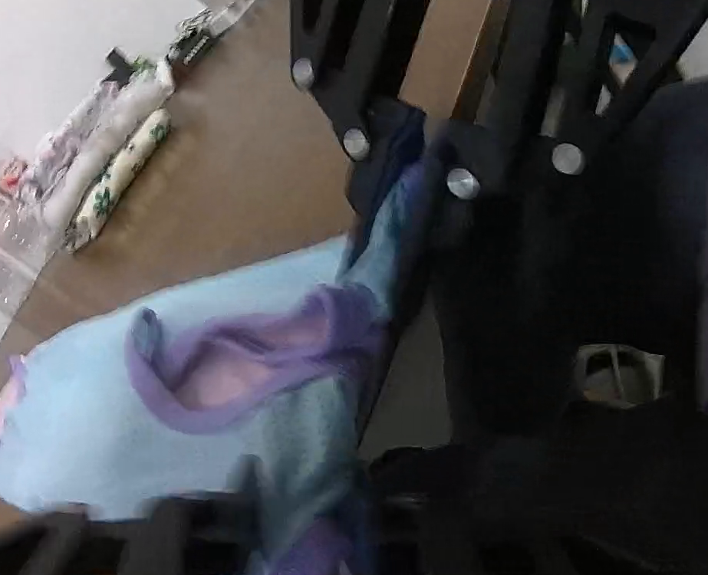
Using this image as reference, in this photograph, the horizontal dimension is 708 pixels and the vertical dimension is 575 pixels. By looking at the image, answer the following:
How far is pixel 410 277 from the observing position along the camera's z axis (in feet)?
0.473

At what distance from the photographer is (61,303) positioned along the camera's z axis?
0.553m

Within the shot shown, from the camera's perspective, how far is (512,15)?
0.114 meters

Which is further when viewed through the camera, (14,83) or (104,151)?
(14,83)

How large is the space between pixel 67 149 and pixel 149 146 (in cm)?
10.3

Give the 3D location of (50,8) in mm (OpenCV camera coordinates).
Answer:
(-546, -531, 867)

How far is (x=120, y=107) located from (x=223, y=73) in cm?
14.0

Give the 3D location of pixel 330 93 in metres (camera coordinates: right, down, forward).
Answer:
(-0.006, -0.052, 0.147)

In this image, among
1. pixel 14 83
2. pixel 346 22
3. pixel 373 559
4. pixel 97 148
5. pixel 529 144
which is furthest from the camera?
pixel 14 83

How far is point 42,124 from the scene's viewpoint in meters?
0.860

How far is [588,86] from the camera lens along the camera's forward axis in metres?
0.108

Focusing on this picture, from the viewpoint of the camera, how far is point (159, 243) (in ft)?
1.339

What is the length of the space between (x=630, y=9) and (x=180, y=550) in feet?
0.434

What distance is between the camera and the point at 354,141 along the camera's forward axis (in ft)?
0.471

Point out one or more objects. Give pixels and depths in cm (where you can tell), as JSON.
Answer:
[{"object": "brown wooden counter", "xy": [238, 165]}, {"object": "rolled floral cloths", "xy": [119, 169], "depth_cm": 62.3}]

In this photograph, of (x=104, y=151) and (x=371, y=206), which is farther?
(x=104, y=151)

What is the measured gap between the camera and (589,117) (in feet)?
0.361
